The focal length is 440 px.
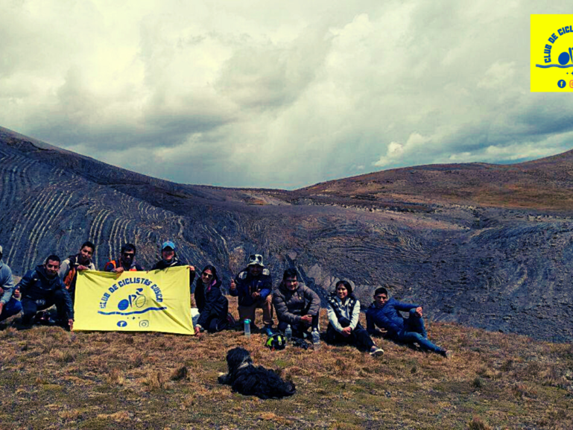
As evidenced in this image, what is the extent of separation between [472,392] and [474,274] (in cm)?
994

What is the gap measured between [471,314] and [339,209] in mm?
13045

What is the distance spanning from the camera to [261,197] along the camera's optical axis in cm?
3886

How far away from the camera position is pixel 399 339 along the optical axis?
31.4 feet

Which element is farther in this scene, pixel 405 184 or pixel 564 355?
pixel 405 184

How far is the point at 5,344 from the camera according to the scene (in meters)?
7.54

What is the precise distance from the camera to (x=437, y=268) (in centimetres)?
1779

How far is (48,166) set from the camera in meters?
21.8

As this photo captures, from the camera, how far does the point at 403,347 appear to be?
9298mm

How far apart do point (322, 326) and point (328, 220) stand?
474 inches

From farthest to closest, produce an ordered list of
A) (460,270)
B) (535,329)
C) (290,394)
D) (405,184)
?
(405,184)
(460,270)
(535,329)
(290,394)

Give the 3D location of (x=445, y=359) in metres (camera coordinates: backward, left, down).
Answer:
(-8.77, -3.03, 2.77)

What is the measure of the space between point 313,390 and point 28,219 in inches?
614

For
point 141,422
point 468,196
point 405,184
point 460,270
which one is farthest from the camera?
point 405,184

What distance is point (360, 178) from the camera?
2545 inches

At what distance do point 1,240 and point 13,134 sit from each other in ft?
60.1

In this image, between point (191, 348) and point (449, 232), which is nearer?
point (191, 348)

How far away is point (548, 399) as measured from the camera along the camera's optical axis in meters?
7.12

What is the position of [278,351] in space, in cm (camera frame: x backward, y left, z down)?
(-841, 17, 258)

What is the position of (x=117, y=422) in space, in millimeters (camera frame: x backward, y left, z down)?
(-4912, 1927, 2361)

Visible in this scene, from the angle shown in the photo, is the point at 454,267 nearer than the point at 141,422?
No

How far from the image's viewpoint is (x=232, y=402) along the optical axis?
5824 mm

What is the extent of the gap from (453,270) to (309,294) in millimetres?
9915
